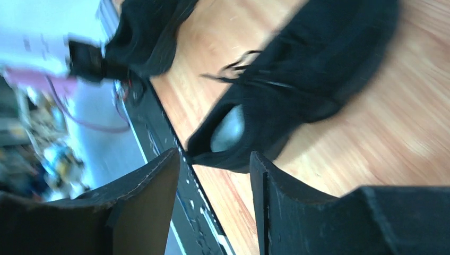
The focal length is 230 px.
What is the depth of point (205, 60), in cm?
41.0
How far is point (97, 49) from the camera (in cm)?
50.6
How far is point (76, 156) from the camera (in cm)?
90.6
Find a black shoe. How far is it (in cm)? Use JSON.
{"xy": [316, 65], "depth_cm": 21.0}
